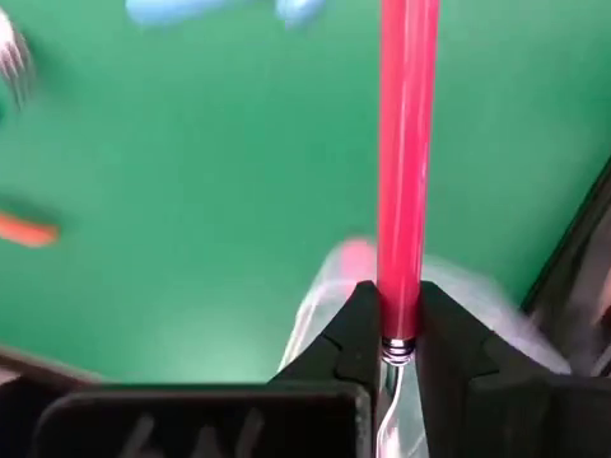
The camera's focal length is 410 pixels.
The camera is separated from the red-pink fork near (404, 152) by 8 centimetres.
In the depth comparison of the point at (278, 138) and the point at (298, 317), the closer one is the point at (278, 138).
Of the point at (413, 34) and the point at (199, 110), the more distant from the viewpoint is the point at (199, 110).
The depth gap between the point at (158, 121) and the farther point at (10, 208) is 4 centimetres.
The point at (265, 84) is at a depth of 25 centimetres.
